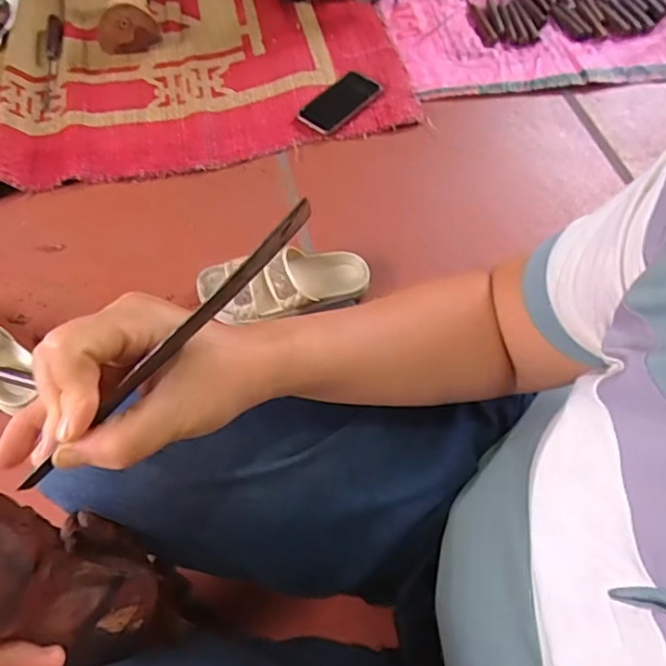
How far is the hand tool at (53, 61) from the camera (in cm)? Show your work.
Edges: (55, 14), (48, 109)
Actual size across the view: about 17.9 cm
Size in the image = sqrt((55 - 48)^2 + (109 - 14)^2) = 95 px
Focal length: about 560 px
Distance = focal length * actual size / size in the image = 560 * 17.9 / 95 = 105.5 cm
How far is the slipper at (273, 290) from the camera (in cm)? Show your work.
Edges: (198, 300), (370, 268)
Actual size across the view: about 23.4 cm
Size in the image = sqrt((370 - 198)^2 + (300 - 268)^2) = 175 px
Distance = focal length * actual size / size in the image = 560 * 23.4 / 175 = 74.9 cm
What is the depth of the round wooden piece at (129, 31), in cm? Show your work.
Edges: (97, 29), (160, 30)
Actual size across the view: about 11.7 cm
Size in the image = sqrt((160 - 97)^2 + (30 - 29)^2) = 63 px
Distance = focal length * actual size / size in the image = 560 * 11.7 / 63 = 104.0 cm
